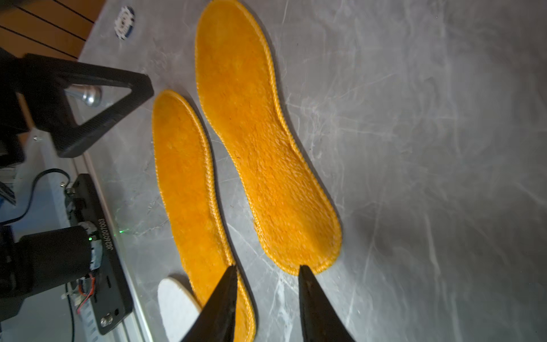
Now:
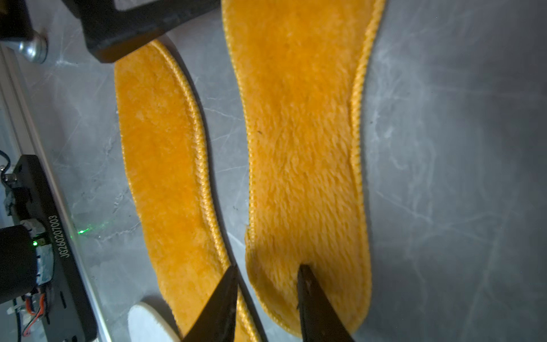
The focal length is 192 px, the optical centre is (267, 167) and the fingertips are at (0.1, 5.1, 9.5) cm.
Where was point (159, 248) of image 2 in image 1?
[181, 235]
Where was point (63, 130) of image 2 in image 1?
[110, 156]
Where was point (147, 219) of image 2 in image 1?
[173, 215]
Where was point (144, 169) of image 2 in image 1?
[172, 181]
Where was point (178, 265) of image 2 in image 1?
[194, 245]
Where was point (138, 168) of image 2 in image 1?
[167, 180]
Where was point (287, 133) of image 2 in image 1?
[252, 151]
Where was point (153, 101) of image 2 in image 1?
[178, 135]
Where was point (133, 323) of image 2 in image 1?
[161, 294]
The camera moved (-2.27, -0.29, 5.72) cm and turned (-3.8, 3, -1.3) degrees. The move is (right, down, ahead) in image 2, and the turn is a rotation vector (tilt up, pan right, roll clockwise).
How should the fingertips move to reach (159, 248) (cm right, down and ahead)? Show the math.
In image 1: (181, 235)
Lens distortion: small
Without the rotation = (181, 235) rotated by (3.8, -3, 1.3) degrees = (169, 220)
Disparity in y = 220 − 248 = -28 px
Pixels from centre = 220 − 167 = 53 px
Depth = (focal length × move down − pixels from centre × move ahead) / disparity = (192 × (-0.29) − 53 × 5.72) / (-28) = (-55.68 − 303.16) / (-28) = -358.84 / (-28) = 12.8 cm
Right of the camera ≈ -7.3 cm
Down from the camera ≈ 5.0 cm
From the fingertips = (right, down, depth) − fingertips = (-7.3, 5.0, 12.8) − (0.1, 5.1, 9.5) = (-7.4, -0.1, 3.3) cm
Between the fingers? no
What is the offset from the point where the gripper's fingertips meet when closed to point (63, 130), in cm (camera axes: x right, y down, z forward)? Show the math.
In image 1: (110, 156)
Lens distortion: small
Without the rotation = (110, 156) rotated by (3.8, -3, 1.3) degrees = (92, 138)
Disparity in x = 92 − 63 = 29 px
Pixels from centre = 92 − 267 = -175 px
Depth = (focal length × move right − pixels from centre × move ahead) / disparity = (192 × (-2.27) − (-175) × 5.72) / 29 = (-435.84 − (-1001)) / 29 = 565.16 / 29 = 19.5 cm
Right of the camera ≈ -20.8 cm
Down from the camera ≈ -3.5 cm
From the fingertips = (right, down, depth) − fingertips = (-20.8, -3.5, 19.5) − (0.1, 5.1, 9.5) = (-20.9, -8.6, 10.0) cm
Between the fingers? no
